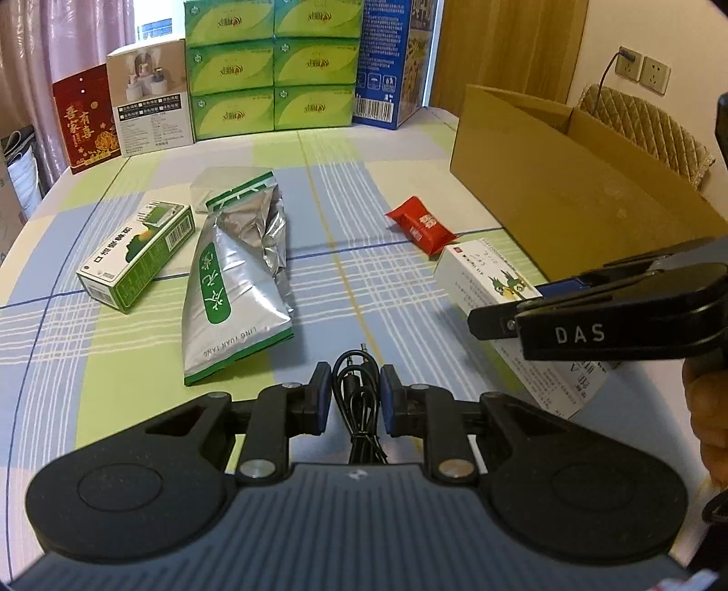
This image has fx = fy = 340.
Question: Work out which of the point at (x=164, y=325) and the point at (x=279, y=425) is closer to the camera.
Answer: It's the point at (x=279, y=425).

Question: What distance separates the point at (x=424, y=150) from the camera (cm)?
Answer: Approximately 48.5 cm.

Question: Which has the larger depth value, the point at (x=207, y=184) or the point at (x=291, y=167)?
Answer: My answer is the point at (x=291, y=167).

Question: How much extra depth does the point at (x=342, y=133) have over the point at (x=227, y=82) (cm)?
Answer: My estimate is 9.2 cm.

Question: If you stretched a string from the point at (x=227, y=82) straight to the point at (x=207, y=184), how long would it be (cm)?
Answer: 23.2 cm or so.

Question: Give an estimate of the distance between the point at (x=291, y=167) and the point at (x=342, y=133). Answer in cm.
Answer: approx 15.0 cm

